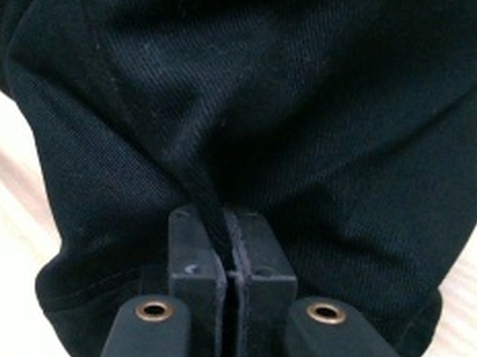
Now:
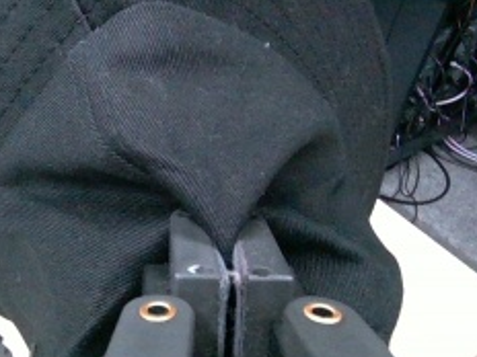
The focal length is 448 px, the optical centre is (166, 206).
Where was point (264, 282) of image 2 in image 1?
moved
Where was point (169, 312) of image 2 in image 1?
moved
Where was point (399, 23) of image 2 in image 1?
out of view
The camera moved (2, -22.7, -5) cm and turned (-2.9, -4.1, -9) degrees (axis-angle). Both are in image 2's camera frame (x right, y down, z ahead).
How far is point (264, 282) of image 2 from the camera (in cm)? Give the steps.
In image 1: it moved, so can't triangulate
Depth ≈ 7.6 cm
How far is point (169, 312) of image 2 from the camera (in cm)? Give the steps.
In image 1: it moved, so can't triangulate
Depth ≈ 7.1 cm
